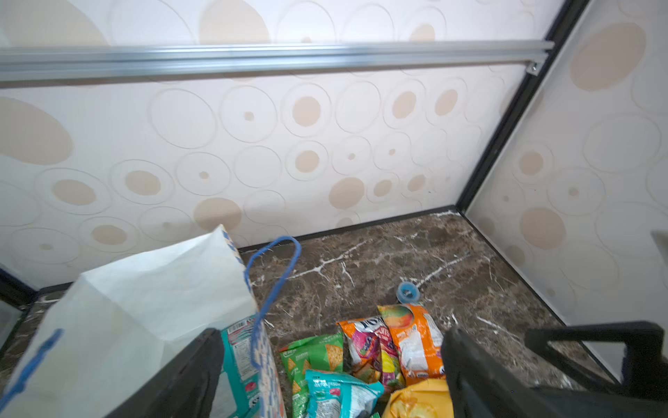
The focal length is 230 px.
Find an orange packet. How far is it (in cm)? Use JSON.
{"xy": [416, 334], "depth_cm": 44.8}
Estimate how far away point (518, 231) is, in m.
0.66
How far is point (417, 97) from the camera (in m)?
0.52
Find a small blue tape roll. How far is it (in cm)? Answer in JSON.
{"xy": [407, 291], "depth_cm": 55.2}
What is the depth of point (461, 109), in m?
0.58
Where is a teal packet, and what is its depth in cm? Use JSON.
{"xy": [342, 396], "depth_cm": 34.8}
